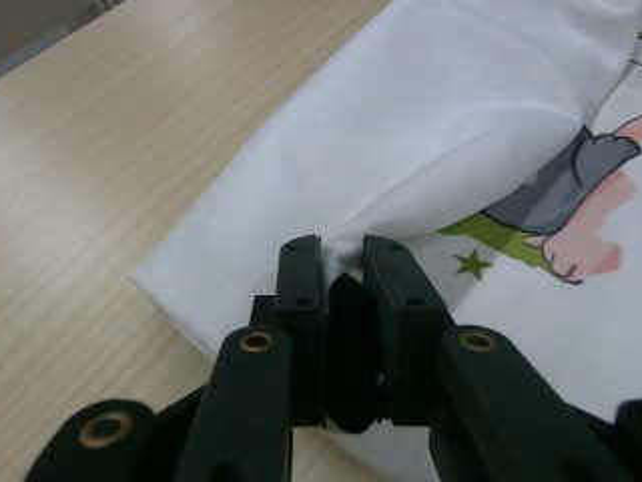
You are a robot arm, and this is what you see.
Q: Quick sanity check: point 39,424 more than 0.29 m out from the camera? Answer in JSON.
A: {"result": false}
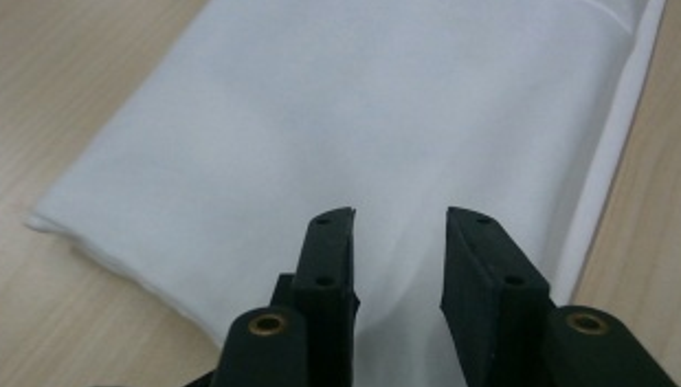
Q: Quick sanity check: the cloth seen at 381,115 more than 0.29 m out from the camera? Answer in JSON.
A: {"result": false}
